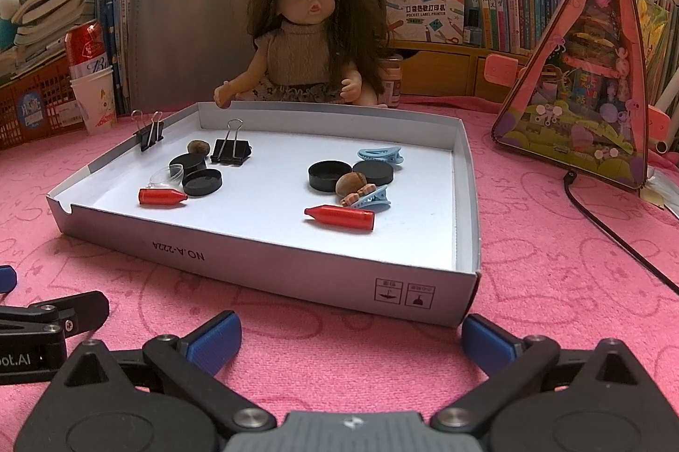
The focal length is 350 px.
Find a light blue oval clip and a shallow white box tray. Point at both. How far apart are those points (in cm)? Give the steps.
Light blue oval clip: pixel (388, 154), depth: about 28.8 cm
Shallow white box tray: pixel (320, 259), depth: about 14.8 cm
Gap in the image plane: about 8.9 cm
Depth gap = 28.8 - 14.8 = 14.0 cm
Straight-line distance = sqrt(gap in the image plane^2 + depth gap^2) = sqrt(8.9^2 + 14.0^2) = 16.6 cm
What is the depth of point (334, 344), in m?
0.153
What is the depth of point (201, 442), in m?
0.046
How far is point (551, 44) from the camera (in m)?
0.263
